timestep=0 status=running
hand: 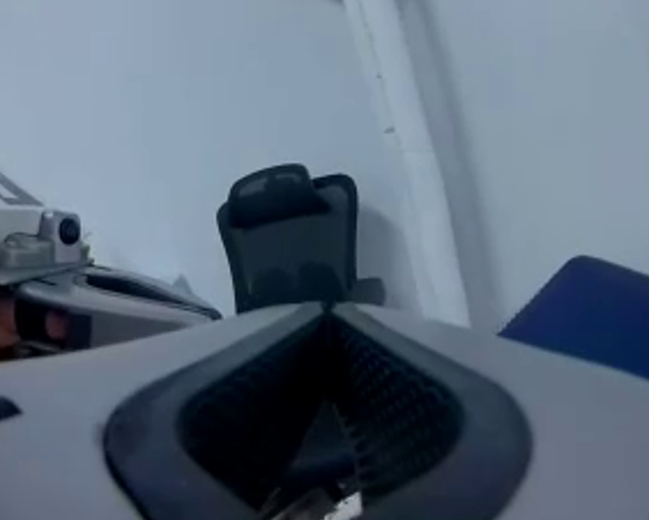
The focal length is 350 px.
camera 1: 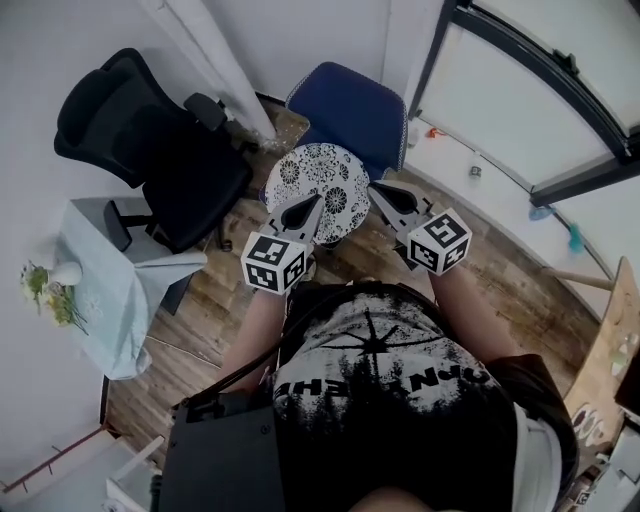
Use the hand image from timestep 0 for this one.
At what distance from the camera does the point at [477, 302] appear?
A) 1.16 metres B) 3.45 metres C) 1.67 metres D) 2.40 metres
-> A
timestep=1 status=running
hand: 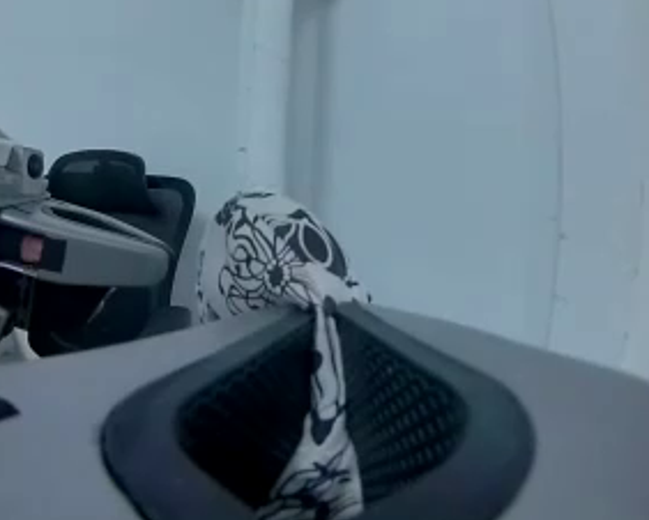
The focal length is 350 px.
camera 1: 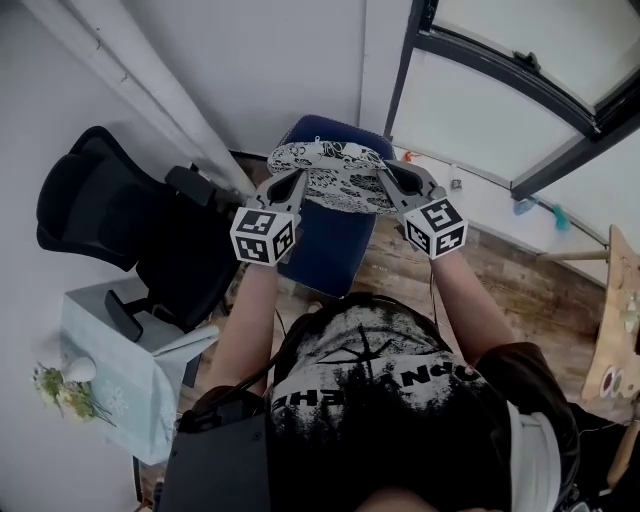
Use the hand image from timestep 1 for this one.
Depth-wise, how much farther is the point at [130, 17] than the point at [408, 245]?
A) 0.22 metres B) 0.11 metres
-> A
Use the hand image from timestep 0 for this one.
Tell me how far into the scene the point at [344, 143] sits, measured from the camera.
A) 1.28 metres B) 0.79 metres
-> A
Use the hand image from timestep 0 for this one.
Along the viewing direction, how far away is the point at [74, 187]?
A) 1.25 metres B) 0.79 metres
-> A
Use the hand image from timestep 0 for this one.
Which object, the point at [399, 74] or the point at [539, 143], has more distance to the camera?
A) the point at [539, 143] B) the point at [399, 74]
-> B
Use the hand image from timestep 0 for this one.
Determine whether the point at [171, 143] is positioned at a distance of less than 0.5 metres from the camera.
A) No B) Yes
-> A
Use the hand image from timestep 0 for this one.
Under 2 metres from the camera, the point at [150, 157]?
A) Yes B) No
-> A
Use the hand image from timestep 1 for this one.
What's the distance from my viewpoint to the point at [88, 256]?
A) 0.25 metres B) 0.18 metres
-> B
